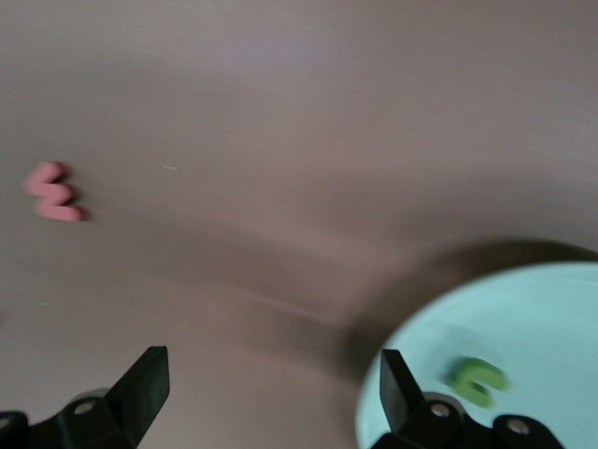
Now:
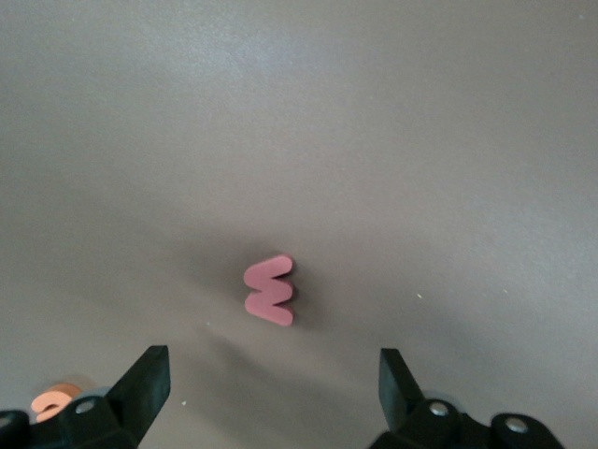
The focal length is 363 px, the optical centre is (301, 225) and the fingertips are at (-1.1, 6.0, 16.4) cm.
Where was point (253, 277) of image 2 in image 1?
[30, 185]
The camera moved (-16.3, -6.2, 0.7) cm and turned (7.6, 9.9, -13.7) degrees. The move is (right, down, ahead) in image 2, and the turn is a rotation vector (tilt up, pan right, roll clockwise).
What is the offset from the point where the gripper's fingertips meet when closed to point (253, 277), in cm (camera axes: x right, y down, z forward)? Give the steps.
Match in image 1: (30, 185)
Lens distortion: small
Corrected for the turn = (30, 185) rotated by (-7.6, -9.9, 13.7) degrees = (-61, 151)
Parallax in x = -61 − 253 = -314 px
Pixels from centre = -61 − 301 = -362 px
Depth = (focal length × move right − pixels from centre × move ahead) ÷ parallax = (363 × (-16.3) − (-362) × 0.7) ÷ (-314) = (-5916.9 − (-253.4)) ÷ (-314) = -5663.5 ÷ (-314) = 18.0 cm
Right of the camera = (x − centre x) × depth ÷ focal length = (253 − 301) × 18.0 ÷ 363 = -2.4 cm
Down from the camera = (y − centre y) × depth ÷ focal length = (277 − 225) × 18.0 ÷ 363 = 2.6 cm
Offset = (right, down, depth) − fingertips = (-2.4, 2.6, 18.0) − (-1.1, 6.0, 16.4) = (-1.3, -3.4, 1.6) cm
If I closed now, would that point be between the fingertips? no
